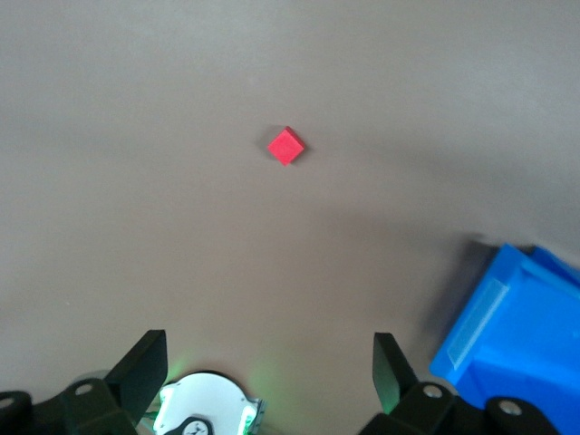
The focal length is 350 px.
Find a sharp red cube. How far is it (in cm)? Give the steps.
Location: (286, 145)
Endpoints: (276, 157), (297, 136)
Size in the image = √((297 - 276)² + (157 - 136)²) = 30 px
Actual size ≈ 3.8 cm
Distance = focal length × actual size / size in the image = 350 × 3.8 / 30 = 44.3 cm
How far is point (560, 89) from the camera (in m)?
0.42
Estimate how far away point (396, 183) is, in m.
0.47
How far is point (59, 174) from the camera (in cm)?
51.4
